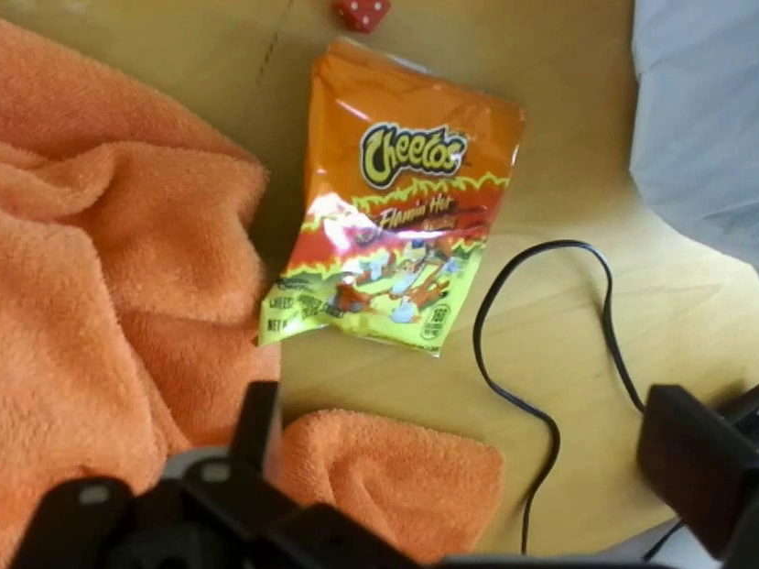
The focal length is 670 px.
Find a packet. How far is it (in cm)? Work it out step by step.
Position in the image: (410, 210)
Edges: (365, 337), (424, 71)
Size in pixels = √((424 − 365)² + (337 − 71)²) = 272 px
True size ≈ 10.7 cm
Depth = focal length × true size ÷ size in pixels = 670 × 10.7 ÷ 272 = 26.4 cm
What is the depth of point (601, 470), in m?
0.438
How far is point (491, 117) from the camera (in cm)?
25.3
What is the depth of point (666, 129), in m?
0.335
